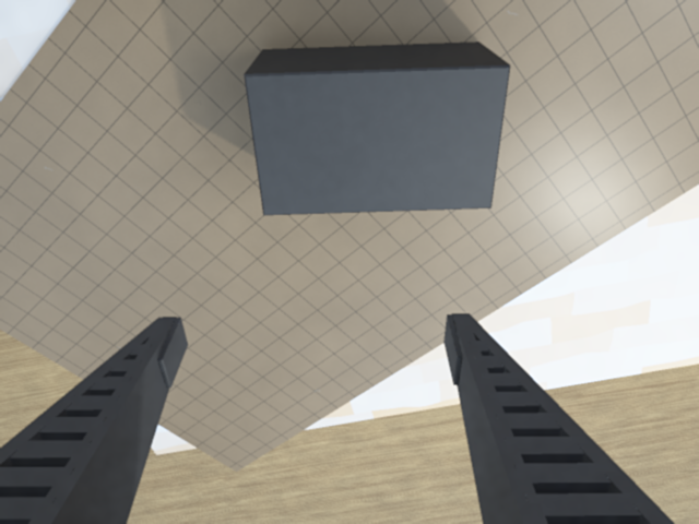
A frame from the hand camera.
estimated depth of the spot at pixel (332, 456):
1.391m.
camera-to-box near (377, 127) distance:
0.198m.
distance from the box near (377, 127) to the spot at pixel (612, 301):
0.208m.
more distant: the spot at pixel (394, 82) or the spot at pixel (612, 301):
The spot at pixel (612, 301).
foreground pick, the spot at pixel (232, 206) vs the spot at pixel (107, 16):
The spot at pixel (107, 16).
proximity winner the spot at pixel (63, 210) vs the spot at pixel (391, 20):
The spot at pixel (391, 20).
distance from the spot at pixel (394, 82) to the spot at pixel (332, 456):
1.348m.
